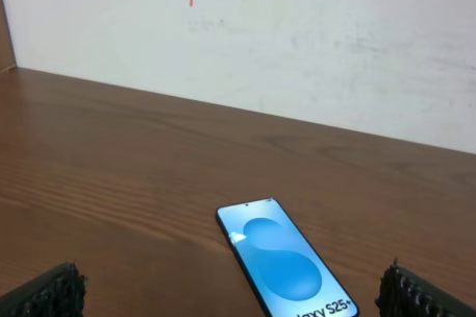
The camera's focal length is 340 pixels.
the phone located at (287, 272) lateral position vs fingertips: 48 millimetres to the right
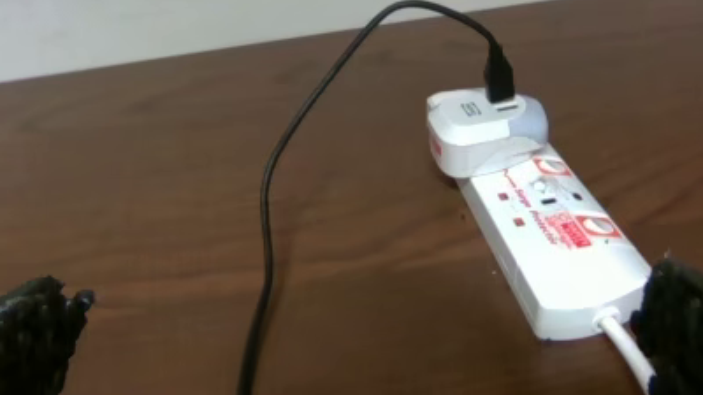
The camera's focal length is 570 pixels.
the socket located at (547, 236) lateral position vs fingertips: 108 millimetres to the right
